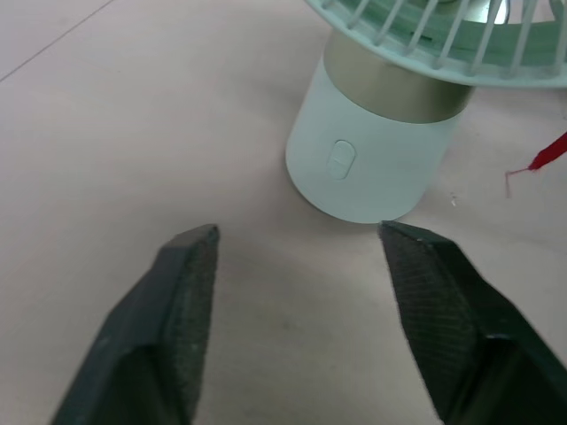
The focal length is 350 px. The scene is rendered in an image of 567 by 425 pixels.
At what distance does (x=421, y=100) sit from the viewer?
0.411 ft

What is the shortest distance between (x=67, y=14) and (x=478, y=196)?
299 mm

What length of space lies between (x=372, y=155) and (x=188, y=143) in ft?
0.331

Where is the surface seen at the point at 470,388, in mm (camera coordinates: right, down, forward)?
(34, 33, 63)

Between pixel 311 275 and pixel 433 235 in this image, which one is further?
pixel 311 275

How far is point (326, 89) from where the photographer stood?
0.467 feet

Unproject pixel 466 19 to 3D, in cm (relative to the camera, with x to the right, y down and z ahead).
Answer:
(5.1, -5.4, 9.6)

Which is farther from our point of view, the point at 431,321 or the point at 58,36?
the point at 58,36

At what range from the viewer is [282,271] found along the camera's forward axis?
155mm

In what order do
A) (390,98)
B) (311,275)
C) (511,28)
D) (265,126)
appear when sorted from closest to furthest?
(511,28) → (390,98) → (311,275) → (265,126)

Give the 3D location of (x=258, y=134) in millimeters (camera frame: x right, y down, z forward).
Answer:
(-15, -45, 202)

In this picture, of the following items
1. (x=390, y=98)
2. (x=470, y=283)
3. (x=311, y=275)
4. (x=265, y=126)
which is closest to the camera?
(x=470, y=283)

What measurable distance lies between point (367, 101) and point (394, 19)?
35 millimetres

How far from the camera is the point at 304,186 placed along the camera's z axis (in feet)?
0.571

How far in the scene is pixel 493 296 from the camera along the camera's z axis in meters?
0.064

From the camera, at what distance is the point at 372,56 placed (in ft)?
0.386

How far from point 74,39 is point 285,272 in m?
0.213

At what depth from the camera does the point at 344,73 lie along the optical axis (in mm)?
132

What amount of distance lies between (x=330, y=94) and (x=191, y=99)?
0.103 m

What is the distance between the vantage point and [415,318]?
8.0 centimetres

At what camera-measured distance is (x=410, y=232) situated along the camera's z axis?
3.57 inches

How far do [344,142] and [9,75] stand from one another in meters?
0.204

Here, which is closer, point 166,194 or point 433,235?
point 433,235
